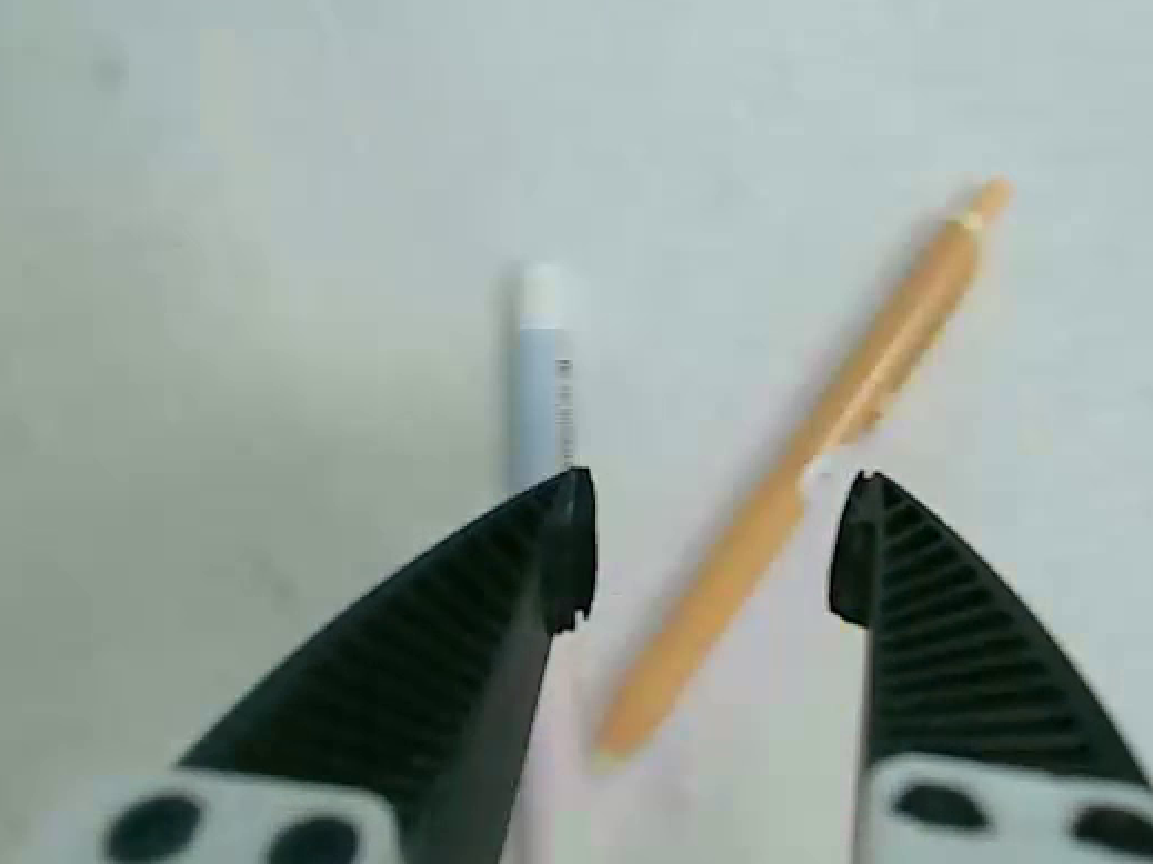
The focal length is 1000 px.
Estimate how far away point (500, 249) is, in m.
0.215
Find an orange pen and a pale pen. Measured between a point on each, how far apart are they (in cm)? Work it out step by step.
Orange pen: pixel (849, 403), depth ≈ 20.4 cm
Pale pen: pixel (543, 374), depth ≈ 21.0 cm
Offset across the image ≈ 6.3 cm
Depth offset = 21.0 - 20.4 = 0.6 cm
Distance = sqrt(offset across the image^2 + depth offset^2) = sqrt(6.3^2 + 0.6^2) = 6.3 cm
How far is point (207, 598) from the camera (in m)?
0.211
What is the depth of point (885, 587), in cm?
11.0
